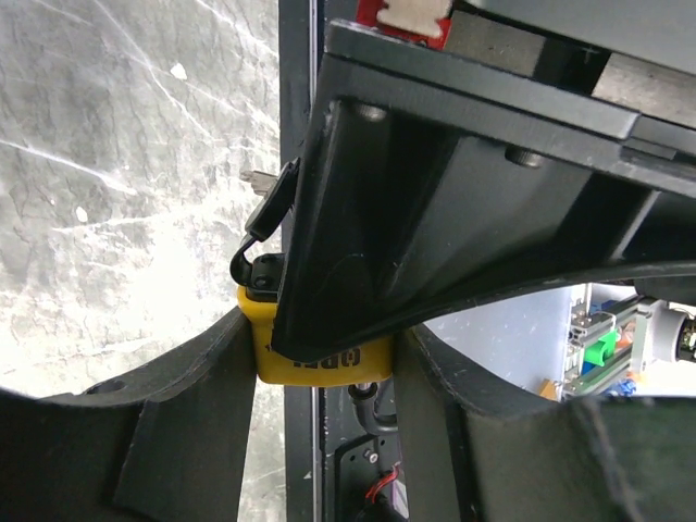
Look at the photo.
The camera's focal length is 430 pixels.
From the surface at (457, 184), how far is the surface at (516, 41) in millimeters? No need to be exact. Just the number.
24
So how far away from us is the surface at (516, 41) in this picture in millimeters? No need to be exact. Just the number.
67
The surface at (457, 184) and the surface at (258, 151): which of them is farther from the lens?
surface at (258, 151)
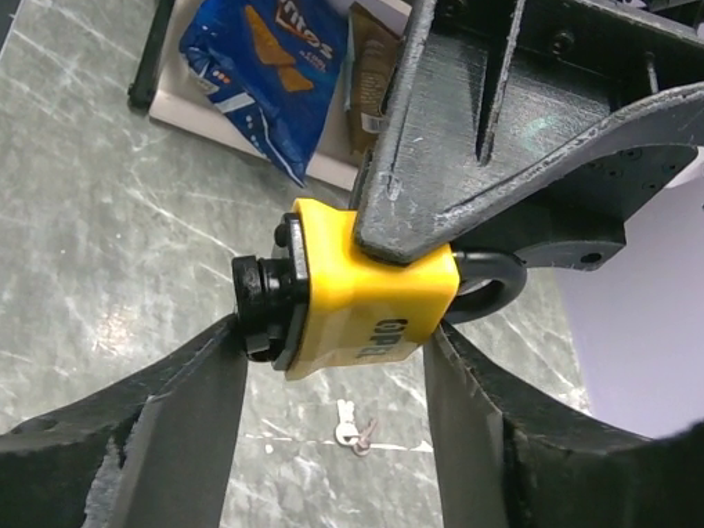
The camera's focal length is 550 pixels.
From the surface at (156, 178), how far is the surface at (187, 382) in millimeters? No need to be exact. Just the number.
422
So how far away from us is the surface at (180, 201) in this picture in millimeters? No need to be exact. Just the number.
488
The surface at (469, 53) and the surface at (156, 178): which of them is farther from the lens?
surface at (156, 178)
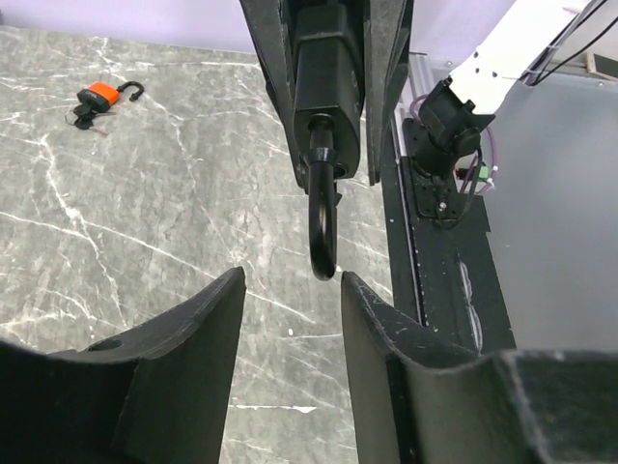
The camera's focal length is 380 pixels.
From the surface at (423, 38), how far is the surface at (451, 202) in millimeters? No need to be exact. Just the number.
367
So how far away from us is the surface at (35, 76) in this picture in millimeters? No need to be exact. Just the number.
605
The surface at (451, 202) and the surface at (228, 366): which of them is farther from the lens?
surface at (451, 202)
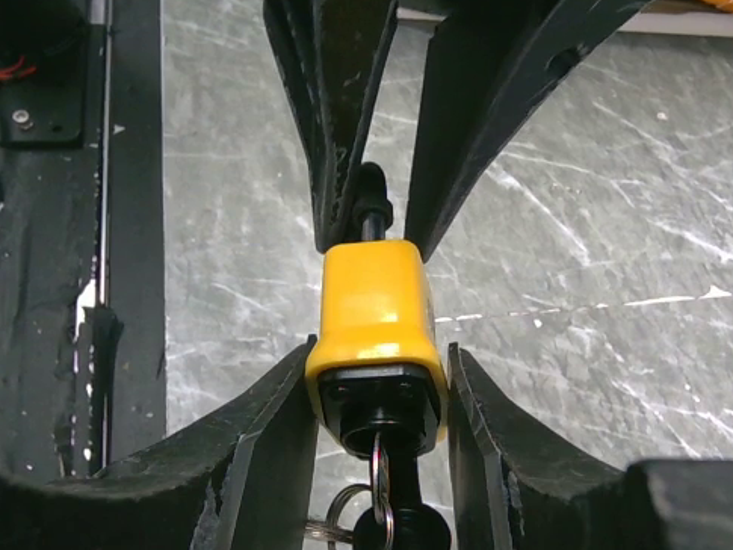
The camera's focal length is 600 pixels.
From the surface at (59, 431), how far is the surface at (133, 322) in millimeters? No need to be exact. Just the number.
76
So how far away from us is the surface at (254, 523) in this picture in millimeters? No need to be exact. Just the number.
85
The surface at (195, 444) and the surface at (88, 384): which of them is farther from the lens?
surface at (88, 384)
